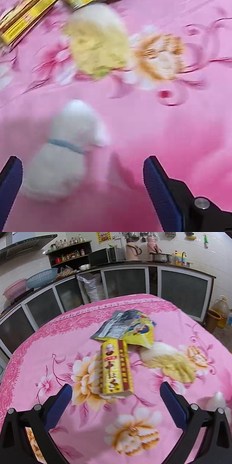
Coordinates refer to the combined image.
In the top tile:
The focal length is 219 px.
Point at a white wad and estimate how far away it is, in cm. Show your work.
Position in the image: (62, 156)
Endpoints: (38, 200), (92, 108)
Apparent size = √((92 − 38)² + (200 − 108)²) = 107 px
True size ≈ 8.2 cm
Distance from the camera = focal length × true size ÷ apparent size = 219 × 8.2 ÷ 107 = 16.8 cm
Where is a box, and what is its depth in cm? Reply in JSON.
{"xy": [26, 17], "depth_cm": 29.4}
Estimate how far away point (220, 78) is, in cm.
20.3
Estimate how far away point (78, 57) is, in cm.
26.3
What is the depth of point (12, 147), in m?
0.204
